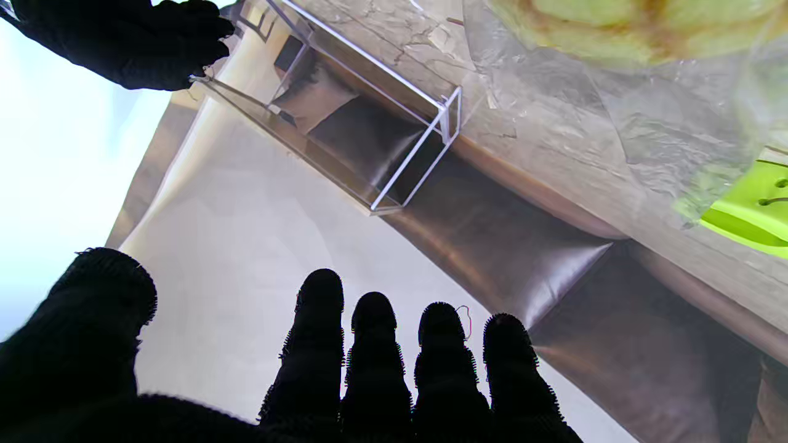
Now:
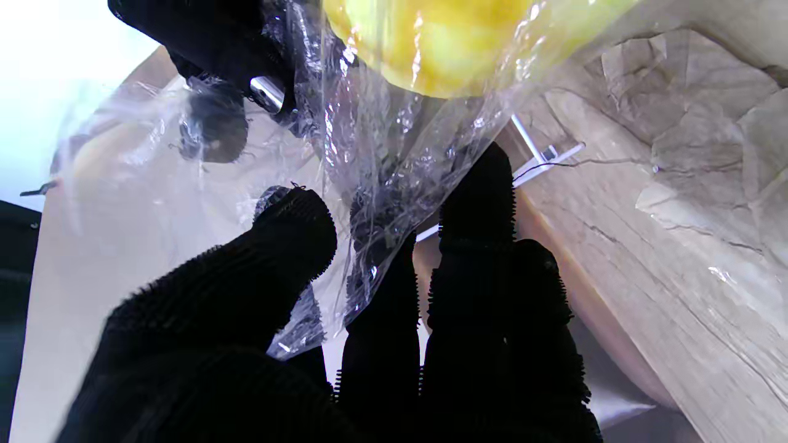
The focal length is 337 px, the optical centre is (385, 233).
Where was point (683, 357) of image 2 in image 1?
[591, 192]
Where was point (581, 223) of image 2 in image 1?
[499, 138]
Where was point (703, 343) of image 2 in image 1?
[583, 172]
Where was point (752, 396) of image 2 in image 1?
[617, 188]
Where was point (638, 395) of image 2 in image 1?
[597, 241]
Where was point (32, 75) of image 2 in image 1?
[55, 214]
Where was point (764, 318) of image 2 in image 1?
[570, 134]
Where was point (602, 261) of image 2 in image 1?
[524, 157]
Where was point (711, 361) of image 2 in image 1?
[595, 181]
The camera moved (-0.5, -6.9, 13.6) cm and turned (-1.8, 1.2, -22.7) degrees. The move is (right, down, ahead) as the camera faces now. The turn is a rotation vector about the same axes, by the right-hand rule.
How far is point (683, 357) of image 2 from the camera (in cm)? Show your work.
Same point in image 1: (591, 192)
Lens distortion: small
With the camera's turn undone = (591, 192) rotated by (1.8, -1.2, 22.7) degrees = (584, 263)
Parallax in x = 584 - 683 = -99 px
Pixels from centre = 584 - 385 = 199 px
Depth = (focal length × move right - pixels from centre × move ahead) / parallax = (337 × (-0.5) - 199 × 13.6) / (-99) = (-168.5 - 2706.4) / (-99) = -2874.9 / (-99) = 29.0 cm
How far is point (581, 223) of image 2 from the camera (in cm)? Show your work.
Same point in image 1: (499, 138)
Lens distortion: small
With the camera's turn undone = (499, 138) rotated by (1.8, -1.2, 22.7) degrees = (522, 178)
Parallax in x = 522 - 581 = -59 px
Pixels from centre = 522 - 385 = 137 px
Depth = (focal length × move right - pixels from centre × move ahead) / parallax = (337 × (-0.5) - 137 × 13.6) / (-59) = (-168.5 - 1863.2) / (-59) = -2031.7 / (-59) = 34.4 cm
